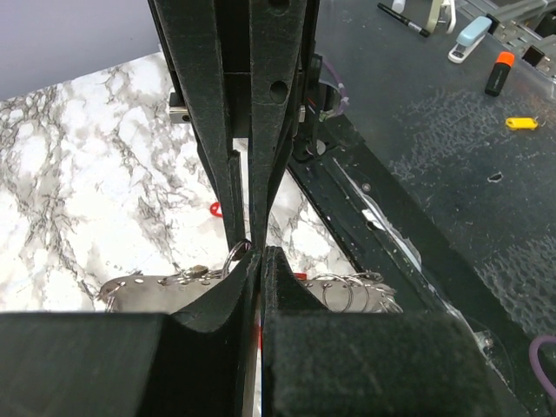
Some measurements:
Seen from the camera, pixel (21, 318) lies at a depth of 3.3 cm.
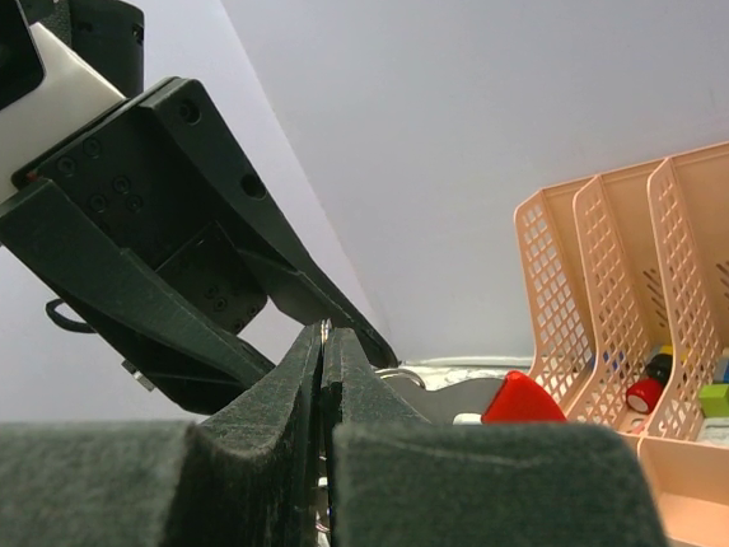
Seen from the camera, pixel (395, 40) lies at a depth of 73.0 cm.
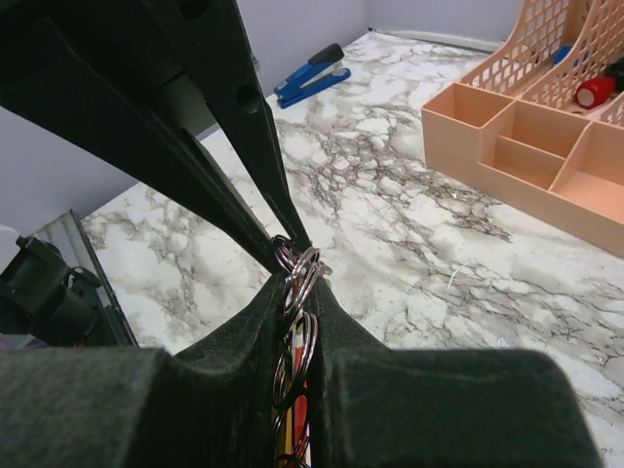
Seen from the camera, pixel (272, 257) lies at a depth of 15.9 cm.
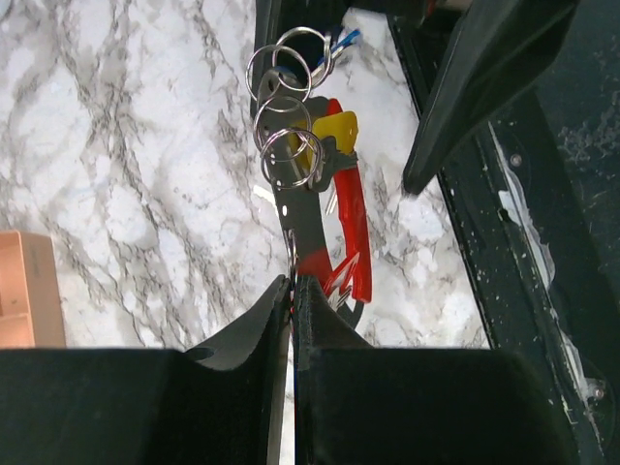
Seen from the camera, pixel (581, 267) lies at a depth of 37.8 cm.
